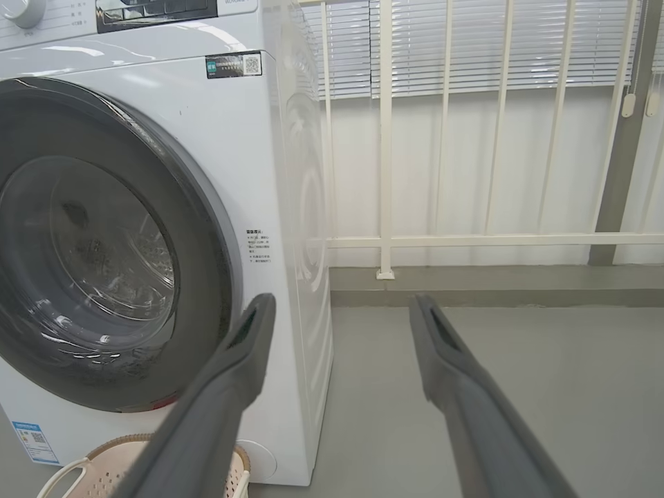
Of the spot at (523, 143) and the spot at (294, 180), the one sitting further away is the spot at (523, 143).
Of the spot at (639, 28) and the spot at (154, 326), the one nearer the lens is the spot at (154, 326).
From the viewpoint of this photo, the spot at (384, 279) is 1.49 metres away.
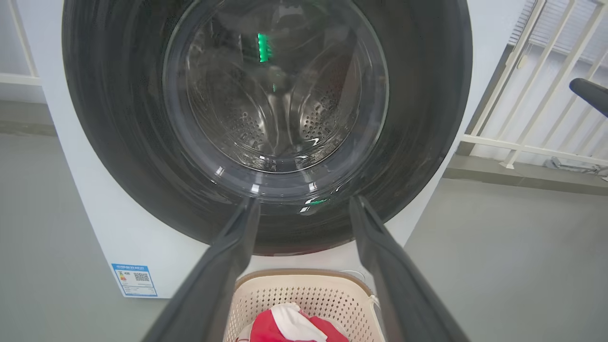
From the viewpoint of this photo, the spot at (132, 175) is 0.32 metres away.
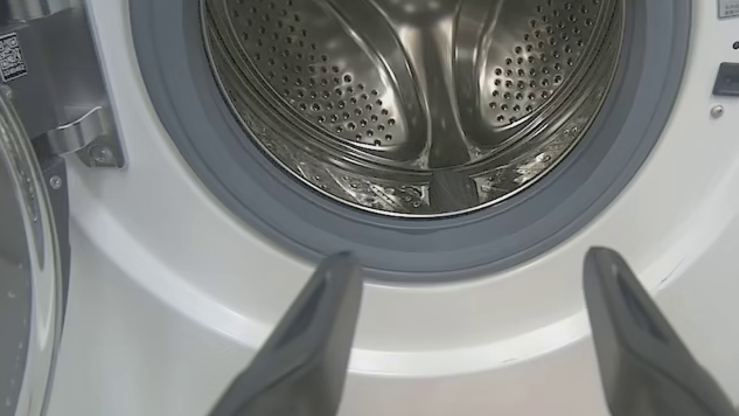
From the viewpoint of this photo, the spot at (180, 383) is 0.49 metres away.
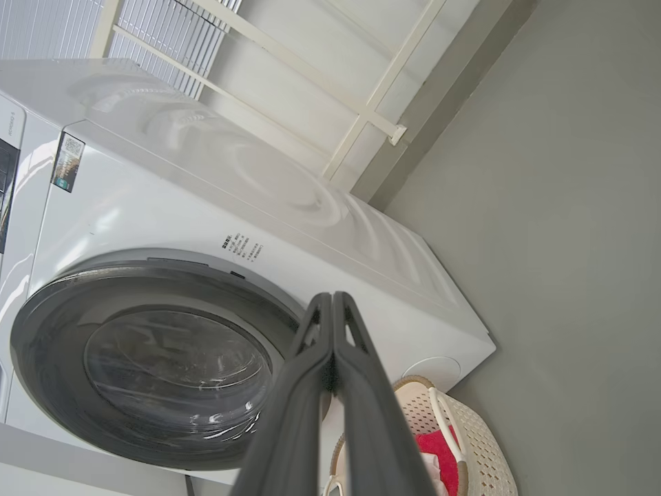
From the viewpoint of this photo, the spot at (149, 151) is 0.45 metres away.
